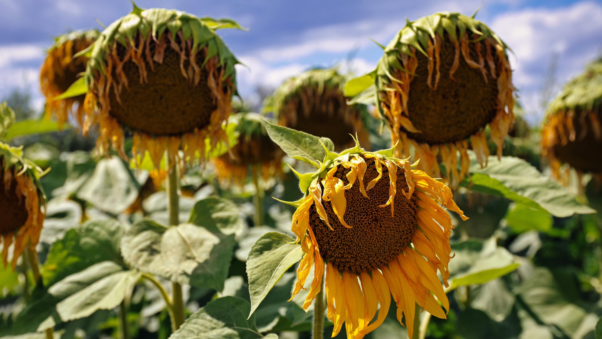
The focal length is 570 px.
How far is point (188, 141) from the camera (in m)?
1.01
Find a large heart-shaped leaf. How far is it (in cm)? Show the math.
Position in the image: (523, 185)
Opposite edges: (470, 166), (594, 212)
Span in the image = sqrt((594 - 470)^2 + (212 - 166)^2) = 132 px
Physical span: about 21.8 cm
Depth = focal length * physical span / span in the image = 570 * 21.8 / 132 = 94.1 cm
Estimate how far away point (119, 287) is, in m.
0.97
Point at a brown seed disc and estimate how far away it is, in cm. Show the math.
Position in the image: (366, 224)
Opposite edges: (324, 259), (407, 188)
Span in the image = sqrt((407 - 324)^2 + (259 - 188)^2) = 109 px
Physical span: about 13.4 cm
Depth = focal length * physical span / span in the image = 570 * 13.4 / 109 = 70.1 cm
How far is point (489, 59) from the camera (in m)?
0.85
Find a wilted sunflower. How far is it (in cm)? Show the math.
Position in the image: (445, 90)
Opposite edges: (439, 13), (453, 185)
Span in the image = sqrt((453 - 439)^2 + (185 - 13)^2) = 173 px
Physical span: about 25.9 cm
Depth = focal length * physical span / span in the image = 570 * 25.9 / 173 = 85.3 cm
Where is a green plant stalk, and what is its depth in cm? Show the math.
Position in the image: (174, 221)
Opposite edges: (167, 151), (178, 328)
Span in the image = sqrt((178 - 167)^2 + (328 - 151)^2) = 177 px
Physical span: about 31.7 cm
Depth = focal length * physical span / span in the image = 570 * 31.7 / 177 = 102.1 cm
